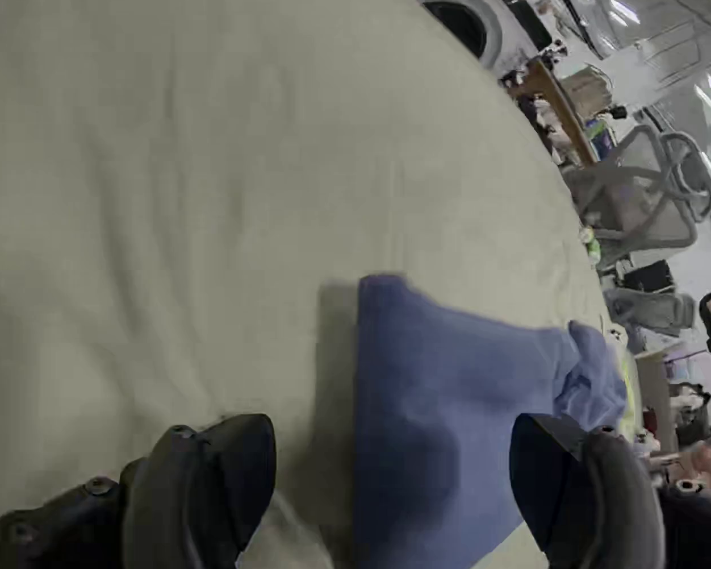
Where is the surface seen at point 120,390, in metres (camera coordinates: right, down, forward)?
(-0.066, 0.030, 0.073)

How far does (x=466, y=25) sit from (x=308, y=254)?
4.251ft

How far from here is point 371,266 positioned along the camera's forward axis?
156 millimetres

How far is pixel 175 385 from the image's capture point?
0.277 ft

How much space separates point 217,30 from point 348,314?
0.171 meters

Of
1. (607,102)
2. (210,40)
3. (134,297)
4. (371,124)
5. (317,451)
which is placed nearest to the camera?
(134,297)

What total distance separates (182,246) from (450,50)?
652mm

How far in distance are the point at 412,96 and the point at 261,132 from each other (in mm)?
190

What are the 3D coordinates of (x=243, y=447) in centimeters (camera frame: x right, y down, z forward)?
(-3.2, 4.5, 8.0)

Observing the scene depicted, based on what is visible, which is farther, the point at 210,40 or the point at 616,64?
the point at 616,64

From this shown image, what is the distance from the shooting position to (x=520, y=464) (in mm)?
91

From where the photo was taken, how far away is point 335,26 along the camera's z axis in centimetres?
22.0

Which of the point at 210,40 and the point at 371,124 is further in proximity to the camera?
the point at 371,124

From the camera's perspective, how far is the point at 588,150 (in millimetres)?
1258

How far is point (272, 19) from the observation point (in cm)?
16.7

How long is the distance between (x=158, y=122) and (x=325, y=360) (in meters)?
0.115

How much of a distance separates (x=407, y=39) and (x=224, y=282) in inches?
16.16

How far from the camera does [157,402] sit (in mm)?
79

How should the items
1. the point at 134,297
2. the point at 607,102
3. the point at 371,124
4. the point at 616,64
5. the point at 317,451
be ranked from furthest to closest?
1. the point at 616,64
2. the point at 607,102
3. the point at 371,124
4. the point at 317,451
5. the point at 134,297

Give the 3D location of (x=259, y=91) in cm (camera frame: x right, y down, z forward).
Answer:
(-5.1, -9.7, 14.2)

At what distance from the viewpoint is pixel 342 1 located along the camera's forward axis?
0.835ft

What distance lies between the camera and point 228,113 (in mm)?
127

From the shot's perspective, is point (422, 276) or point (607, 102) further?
point (607, 102)
